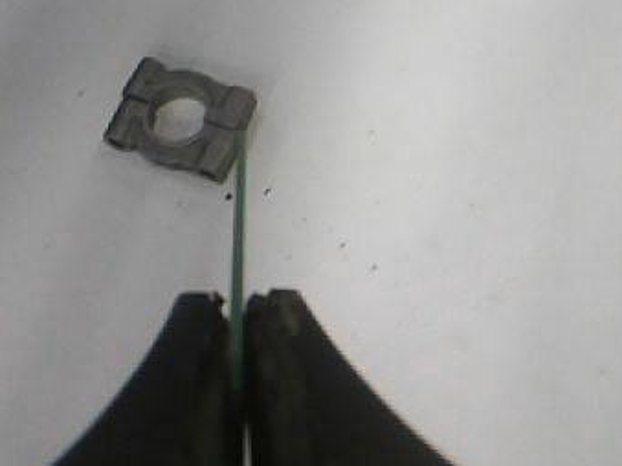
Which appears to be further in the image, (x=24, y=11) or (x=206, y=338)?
(x=24, y=11)

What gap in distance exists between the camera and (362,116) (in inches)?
13.94

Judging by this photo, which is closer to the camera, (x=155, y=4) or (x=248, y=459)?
(x=248, y=459)

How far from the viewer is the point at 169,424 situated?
0.087 meters

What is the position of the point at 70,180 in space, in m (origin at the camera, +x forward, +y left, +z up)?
(0.353, 0.096, 0.021)

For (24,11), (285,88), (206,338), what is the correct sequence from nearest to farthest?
(206,338) → (285,88) → (24,11)

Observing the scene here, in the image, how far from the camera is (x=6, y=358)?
32.7 centimetres

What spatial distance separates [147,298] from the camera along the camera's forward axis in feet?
1.088

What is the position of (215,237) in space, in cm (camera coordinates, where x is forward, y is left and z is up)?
(33.9, 3.6, -0.2)

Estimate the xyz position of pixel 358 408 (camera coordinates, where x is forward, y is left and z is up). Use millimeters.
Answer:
(93, -5, -17)

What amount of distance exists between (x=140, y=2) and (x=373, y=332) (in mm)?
177

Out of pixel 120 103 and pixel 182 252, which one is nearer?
pixel 182 252

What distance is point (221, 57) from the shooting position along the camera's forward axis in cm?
37.0

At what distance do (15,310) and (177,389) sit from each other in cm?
25.6

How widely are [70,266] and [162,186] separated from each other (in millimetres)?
47

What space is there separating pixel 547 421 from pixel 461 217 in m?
0.075

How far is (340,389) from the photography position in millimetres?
97

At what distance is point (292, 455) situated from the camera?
8.8cm

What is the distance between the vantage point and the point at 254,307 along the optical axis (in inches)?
4.79

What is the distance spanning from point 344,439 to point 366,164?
26.5 centimetres

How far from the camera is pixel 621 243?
0.327 meters

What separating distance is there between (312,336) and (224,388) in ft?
0.041

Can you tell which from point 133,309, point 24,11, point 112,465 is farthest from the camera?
point 24,11
